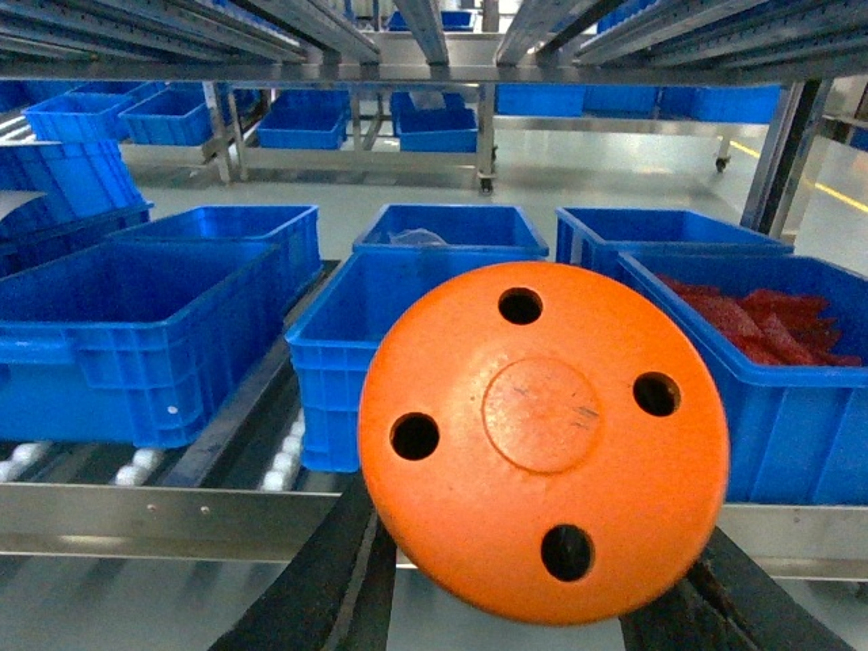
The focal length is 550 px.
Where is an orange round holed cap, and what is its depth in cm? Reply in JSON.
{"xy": [543, 440], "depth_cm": 6.5}
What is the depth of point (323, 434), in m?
0.594
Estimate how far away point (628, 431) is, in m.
0.066
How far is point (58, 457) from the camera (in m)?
0.668
